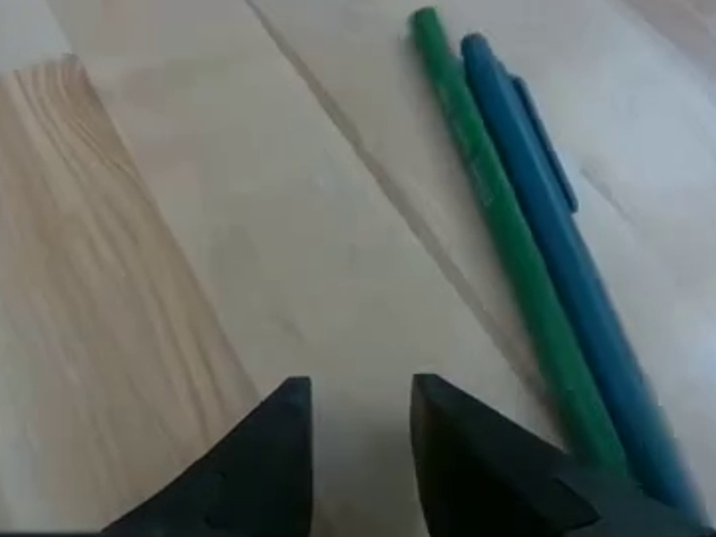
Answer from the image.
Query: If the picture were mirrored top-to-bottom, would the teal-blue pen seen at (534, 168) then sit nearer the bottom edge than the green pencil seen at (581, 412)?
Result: yes
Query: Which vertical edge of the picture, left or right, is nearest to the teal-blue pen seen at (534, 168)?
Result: right
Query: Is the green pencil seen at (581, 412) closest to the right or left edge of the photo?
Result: right
